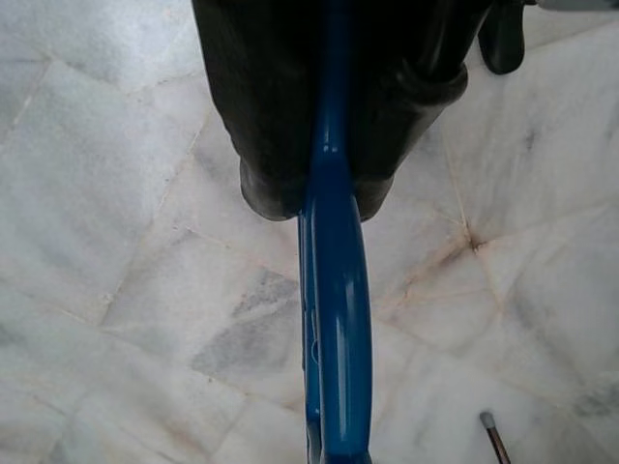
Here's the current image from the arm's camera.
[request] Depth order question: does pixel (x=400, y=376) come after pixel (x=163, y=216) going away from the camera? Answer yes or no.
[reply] yes
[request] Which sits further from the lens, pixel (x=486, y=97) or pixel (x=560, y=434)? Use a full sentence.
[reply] Seen from the camera, of pixel (x=560, y=434) and pixel (x=486, y=97) the further one is pixel (x=560, y=434).
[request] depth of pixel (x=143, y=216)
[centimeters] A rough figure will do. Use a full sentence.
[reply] The depth of pixel (x=143, y=216) is 67 centimetres.
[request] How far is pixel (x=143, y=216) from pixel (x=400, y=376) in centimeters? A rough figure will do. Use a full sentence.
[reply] Going straight from pixel (x=143, y=216) to pixel (x=400, y=376) covers 59 centimetres.
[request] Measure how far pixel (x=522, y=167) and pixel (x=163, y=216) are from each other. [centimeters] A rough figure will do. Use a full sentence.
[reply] The segment joining pixel (x=522, y=167) and pixel (x=163, y=216) has a length of 66 centimetres.
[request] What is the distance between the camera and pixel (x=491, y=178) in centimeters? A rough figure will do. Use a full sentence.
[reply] From the viewpoint of this photo, pixel (x=491, y=178) is 71 centimetres away.
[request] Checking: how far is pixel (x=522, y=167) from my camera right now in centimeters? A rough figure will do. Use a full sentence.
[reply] In camera coordinates, pixel (x=522, y=167) has a depth of 71 centimetres.
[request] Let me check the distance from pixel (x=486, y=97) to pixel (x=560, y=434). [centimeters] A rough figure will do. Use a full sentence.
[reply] Taking depth into account, pixel (x=486, y=97) and pixel (x=560, y=434) are 78 centimetres apart.
